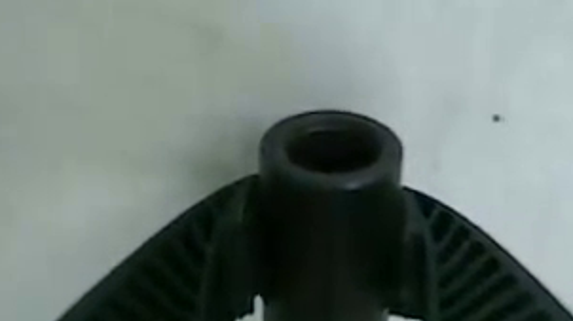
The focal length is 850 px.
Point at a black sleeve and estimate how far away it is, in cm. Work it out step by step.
Pixel: (329, 249)
Edges: (265, 250), (407, 246)
Apparent size = √((407 − 265)² + (250 − 246)²) = 142 px
Real size ≈ 2.1 cm
Depth = focal length × real size ÷ apparent size = 850 × 2.1 ÷ 142 = 12.6 cm
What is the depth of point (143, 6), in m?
0.131
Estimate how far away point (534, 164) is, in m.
0.146
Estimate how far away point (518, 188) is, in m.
0.148
